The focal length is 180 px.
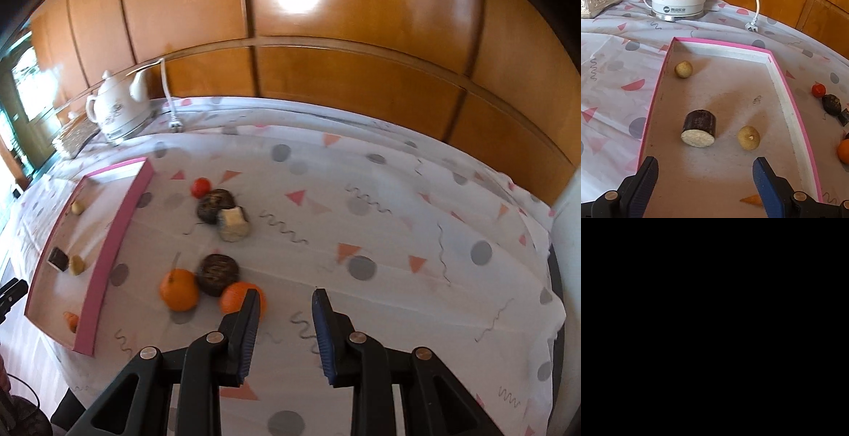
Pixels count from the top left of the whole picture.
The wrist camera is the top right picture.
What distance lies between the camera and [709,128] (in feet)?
0.600

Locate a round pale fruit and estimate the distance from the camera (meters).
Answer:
[683,69], 0.258 meters

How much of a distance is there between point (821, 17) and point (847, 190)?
1.548ft

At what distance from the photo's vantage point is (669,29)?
1.183 ft

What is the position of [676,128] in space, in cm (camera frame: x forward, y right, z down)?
(21.4, -4.6, 2.3)

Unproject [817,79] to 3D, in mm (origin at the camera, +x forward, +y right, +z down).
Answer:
(373, 241, -68)

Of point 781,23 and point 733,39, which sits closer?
point 733,39

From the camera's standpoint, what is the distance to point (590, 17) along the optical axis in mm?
397

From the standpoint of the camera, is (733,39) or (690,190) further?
(733,39)

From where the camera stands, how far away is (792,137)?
232 mm

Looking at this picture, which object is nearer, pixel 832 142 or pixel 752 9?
pixel 832 142

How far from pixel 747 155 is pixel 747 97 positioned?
97 millimetres

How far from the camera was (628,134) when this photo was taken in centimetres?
19.6

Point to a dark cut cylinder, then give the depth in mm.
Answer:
[700, 124], 182 mm

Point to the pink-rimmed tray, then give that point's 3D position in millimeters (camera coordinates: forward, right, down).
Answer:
(800,125), at (218, 112, 21)

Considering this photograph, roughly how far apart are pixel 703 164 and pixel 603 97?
0.169m

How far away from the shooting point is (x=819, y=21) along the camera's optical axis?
0.438 metres

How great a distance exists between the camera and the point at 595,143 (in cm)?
17.8

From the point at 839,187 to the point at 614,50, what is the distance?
0.452 metres

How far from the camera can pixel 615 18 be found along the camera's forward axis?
0.389 m
